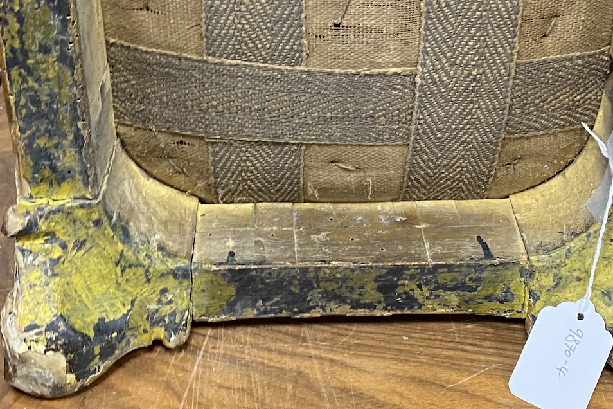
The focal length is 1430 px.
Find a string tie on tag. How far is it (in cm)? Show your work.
Pixel: (604, 212)
Opposite edges: (588, 301), (601, 139)
Size in pixels = √((601 − 588)² + (301 − 139)²) = 163 px
Physical size ≈ 6.4 cm
Depth = focal length × physical size / size in pixels = 1430 × 6.4 / 163 = 56.1 cm
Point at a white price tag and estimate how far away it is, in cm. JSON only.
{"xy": [562, 360], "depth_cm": 55.9}
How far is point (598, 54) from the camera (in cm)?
56.4
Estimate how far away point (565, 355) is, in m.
0.559
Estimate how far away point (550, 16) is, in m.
0.551
